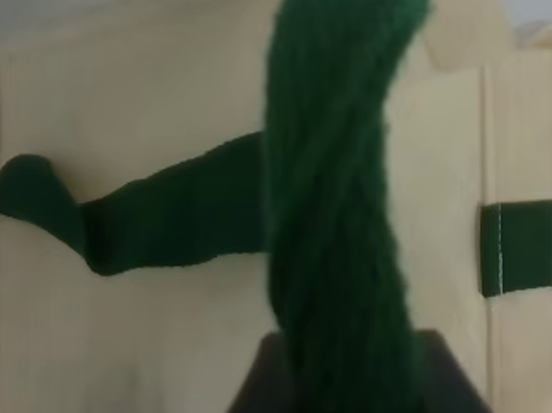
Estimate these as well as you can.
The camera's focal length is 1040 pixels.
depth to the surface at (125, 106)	45.2 centimetres
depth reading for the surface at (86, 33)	47.4 centimetres
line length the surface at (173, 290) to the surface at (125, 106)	8.5 centimetres
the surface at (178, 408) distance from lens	42.4 centimetres
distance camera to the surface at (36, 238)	46.2 centimetres
